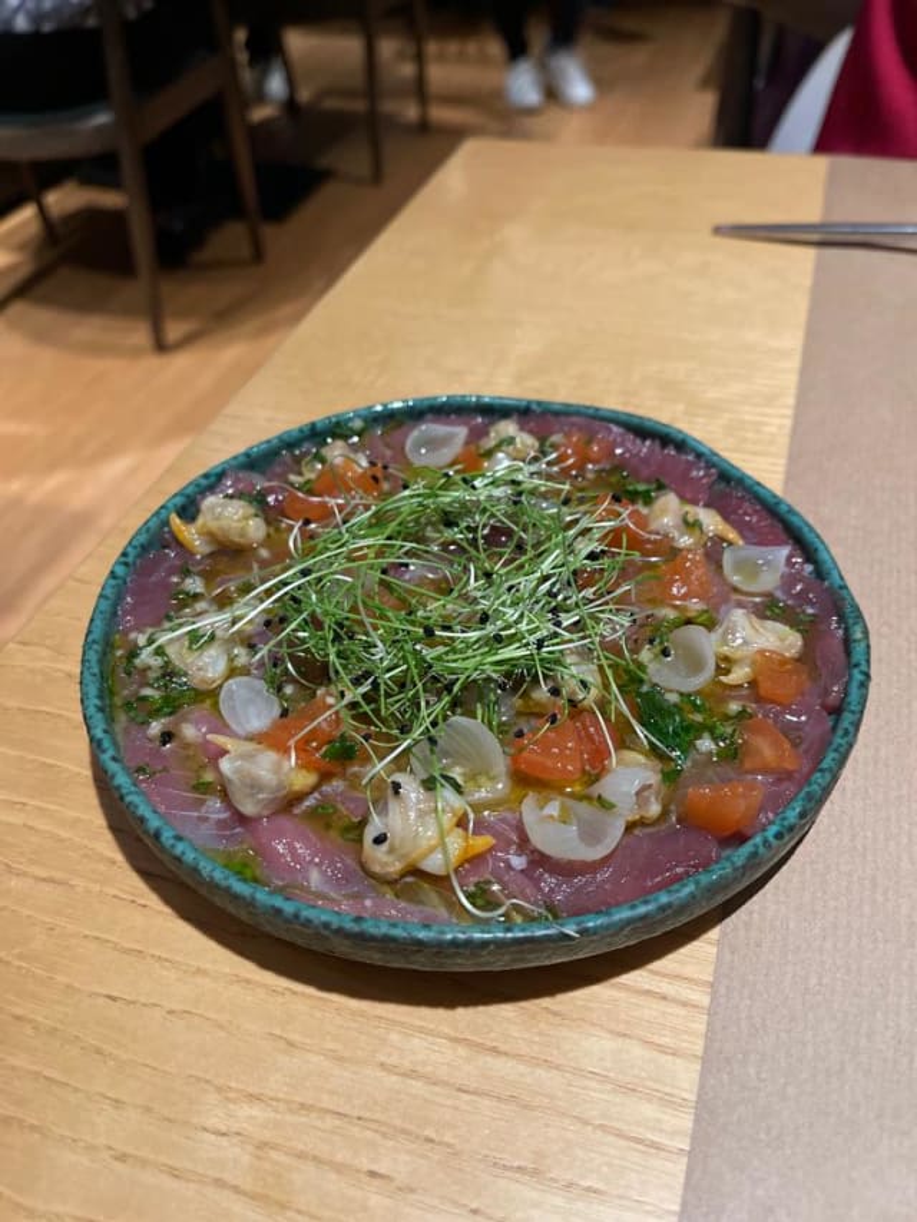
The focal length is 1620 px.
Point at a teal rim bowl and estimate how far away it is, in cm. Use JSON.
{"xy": [482, 934], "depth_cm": 44.5}
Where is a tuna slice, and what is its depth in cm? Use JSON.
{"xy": [582, 878], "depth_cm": 47.2}
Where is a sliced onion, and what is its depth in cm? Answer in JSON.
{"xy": [570, 828], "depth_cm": 47.7}
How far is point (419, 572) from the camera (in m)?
0.572
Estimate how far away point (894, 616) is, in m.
0.593
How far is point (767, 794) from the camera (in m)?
0.487
